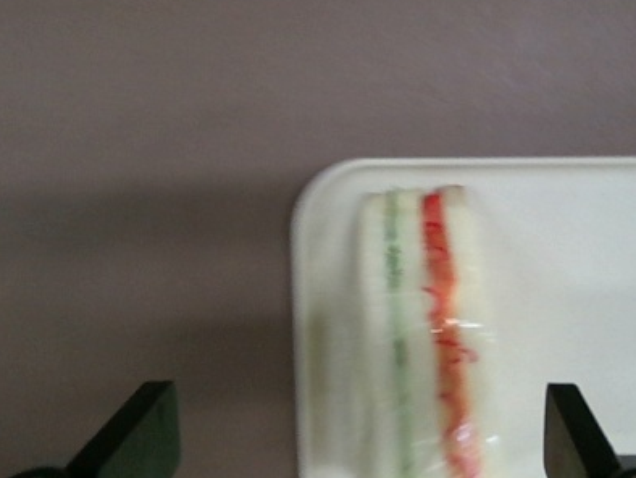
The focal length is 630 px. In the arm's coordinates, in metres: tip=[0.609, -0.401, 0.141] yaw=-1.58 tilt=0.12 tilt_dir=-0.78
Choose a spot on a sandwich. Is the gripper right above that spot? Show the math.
Sandwich: at (430, 367)
Spot straight below the gripper: (363, 310)
Gap right in the image ~ 0.024 m
Gap up in the image ~ -0.017 m
Image right, in the arm's axes = (cos(yaw), sin(yaw)) = (cos(-1.58), sin(-1.58)) = (-0.009, -1.000)
Image up, in the arm's axes = (-sin(yaw), cos(yaw)) = (1.000, -0.009)
Move = gap right * image right + gap up * image up = 0.024 * (-0.009, -1.000) + (-0.017) * (1.000, -0.009) = (-0.017, -0.024) m
Goal = tip + move = (0.609, -0.401) + (-0.017, -0.024) = (0.592, -0.425) m
Distance to move = sqrt((-0.017)**2 + (-0.024)**2) = 0.029 m
Lined up (within 0.02 m)? 0.029 >= 0.02, so no
